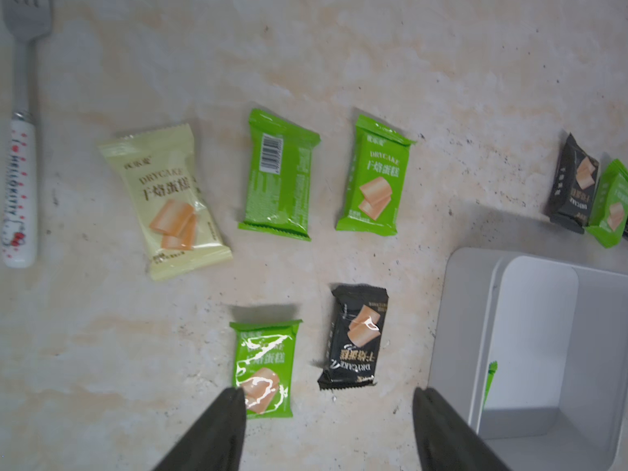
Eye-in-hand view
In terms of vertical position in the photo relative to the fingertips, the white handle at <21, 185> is further up.
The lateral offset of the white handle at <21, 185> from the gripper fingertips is 0.176 meters left.
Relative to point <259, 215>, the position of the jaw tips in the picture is lower.
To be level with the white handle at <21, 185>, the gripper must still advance 0.095 meters.
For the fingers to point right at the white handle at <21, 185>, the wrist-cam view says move up.
